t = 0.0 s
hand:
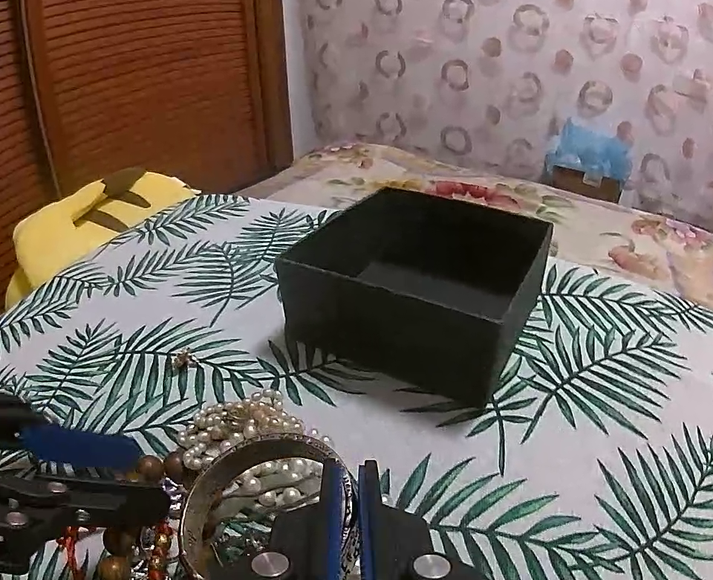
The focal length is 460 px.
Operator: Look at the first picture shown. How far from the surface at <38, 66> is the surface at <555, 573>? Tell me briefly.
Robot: Close to 105.5 cm.
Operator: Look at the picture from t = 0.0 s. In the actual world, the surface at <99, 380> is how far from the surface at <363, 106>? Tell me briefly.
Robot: It's about 219.1 cm.
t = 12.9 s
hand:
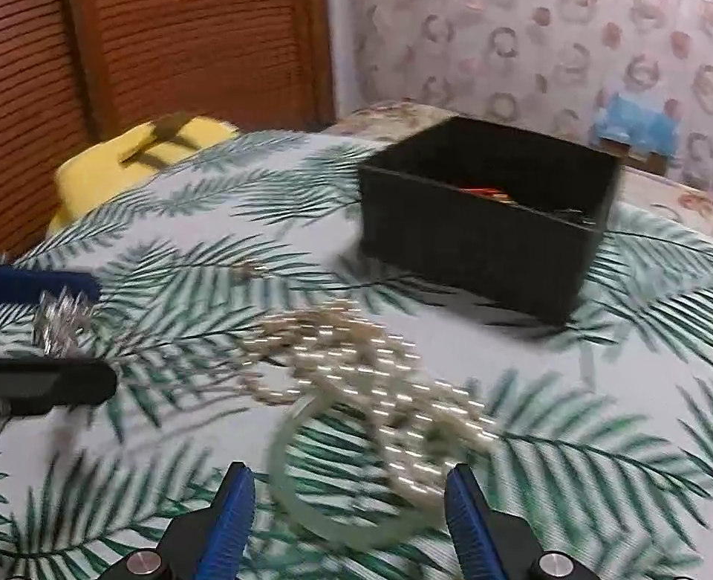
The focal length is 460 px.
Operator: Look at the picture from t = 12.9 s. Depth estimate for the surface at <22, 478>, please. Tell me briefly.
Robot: It's roughly 15.3 cm from the lens.
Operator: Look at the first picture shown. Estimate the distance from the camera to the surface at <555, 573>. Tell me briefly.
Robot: 14.6 cm.
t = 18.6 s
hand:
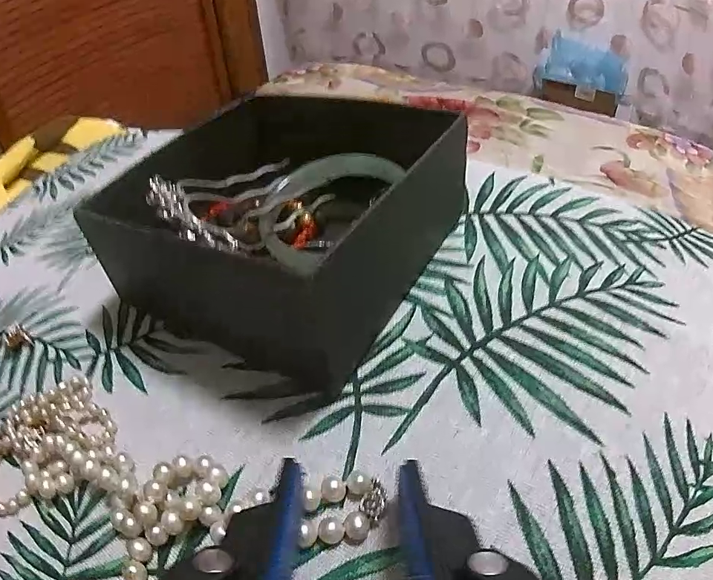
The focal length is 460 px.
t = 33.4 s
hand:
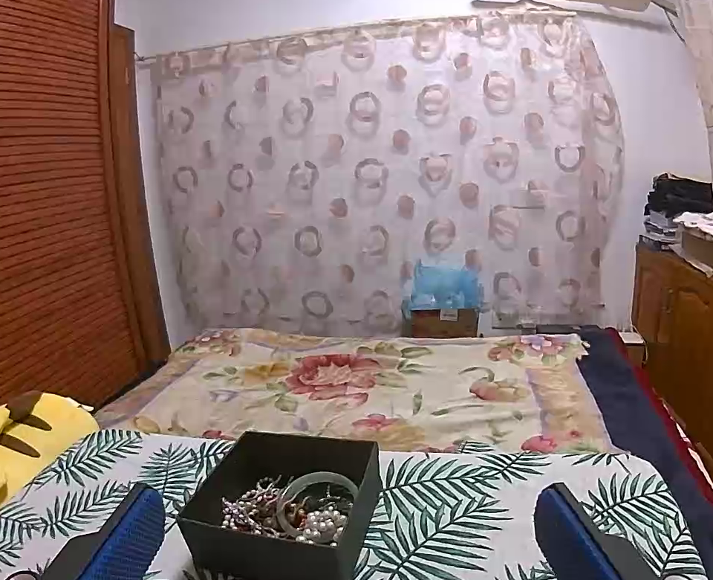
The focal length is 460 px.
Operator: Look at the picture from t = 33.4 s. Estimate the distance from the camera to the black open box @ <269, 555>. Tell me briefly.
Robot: It's 27.2 cm away.
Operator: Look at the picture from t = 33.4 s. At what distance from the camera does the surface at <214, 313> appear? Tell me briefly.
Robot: Somewhere near 241.8 cm.
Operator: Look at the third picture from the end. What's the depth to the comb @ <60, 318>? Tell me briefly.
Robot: About 14.4 cm from the camera.
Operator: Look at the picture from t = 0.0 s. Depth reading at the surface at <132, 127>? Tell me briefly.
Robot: Somewhere near 95.0 cm.
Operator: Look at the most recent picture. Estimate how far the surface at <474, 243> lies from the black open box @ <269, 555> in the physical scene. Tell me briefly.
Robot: Roughly 201.8 cm in a straight line.
